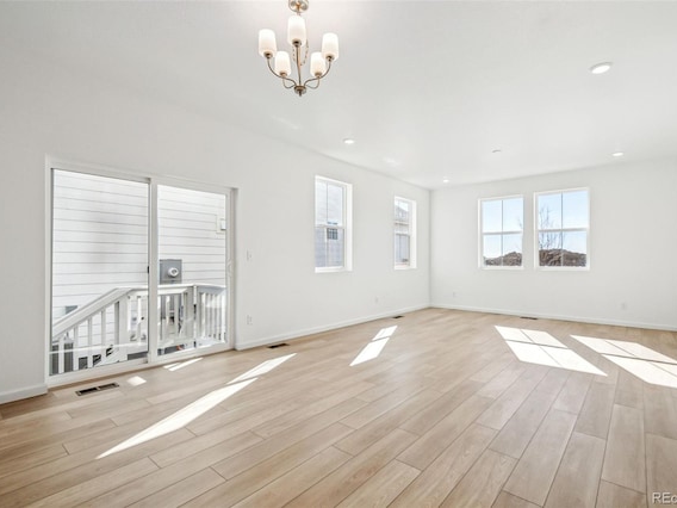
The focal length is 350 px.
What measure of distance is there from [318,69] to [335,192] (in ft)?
11.7

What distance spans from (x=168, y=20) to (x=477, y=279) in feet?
22.2

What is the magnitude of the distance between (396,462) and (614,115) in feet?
14.0

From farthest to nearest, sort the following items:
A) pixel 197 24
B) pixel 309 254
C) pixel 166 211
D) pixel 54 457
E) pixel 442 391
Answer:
pixel 309 254 > pixel 166 211 > pixel 442 391 > pixel 197 24 > pixel 54 457

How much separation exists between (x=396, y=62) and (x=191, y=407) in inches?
124

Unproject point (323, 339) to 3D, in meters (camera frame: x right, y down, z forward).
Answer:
(-0.20, 1.19, 4.93)

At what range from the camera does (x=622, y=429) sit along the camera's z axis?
2.28 m

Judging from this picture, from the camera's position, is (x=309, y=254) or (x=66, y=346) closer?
(x=66, y=346)

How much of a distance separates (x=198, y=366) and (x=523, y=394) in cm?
311

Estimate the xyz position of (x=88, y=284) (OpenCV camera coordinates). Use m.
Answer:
(-2.35, 0.29, 3.40)

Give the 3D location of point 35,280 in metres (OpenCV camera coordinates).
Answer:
(-2.50, 0.22, 2.99)

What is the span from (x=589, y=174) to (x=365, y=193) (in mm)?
3928

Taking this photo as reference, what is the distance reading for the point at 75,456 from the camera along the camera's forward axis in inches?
81.8

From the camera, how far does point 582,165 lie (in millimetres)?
5857

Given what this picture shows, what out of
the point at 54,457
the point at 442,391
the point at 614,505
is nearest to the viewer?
the point at 614,505

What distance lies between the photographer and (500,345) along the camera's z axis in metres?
4.52

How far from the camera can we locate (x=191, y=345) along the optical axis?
4.14m

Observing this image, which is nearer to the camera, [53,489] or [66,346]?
[53,489]

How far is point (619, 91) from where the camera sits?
3.28 m

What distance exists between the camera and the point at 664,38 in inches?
98.3

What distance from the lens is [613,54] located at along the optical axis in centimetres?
269

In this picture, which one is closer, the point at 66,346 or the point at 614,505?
the point at 614,505

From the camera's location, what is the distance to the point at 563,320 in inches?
247
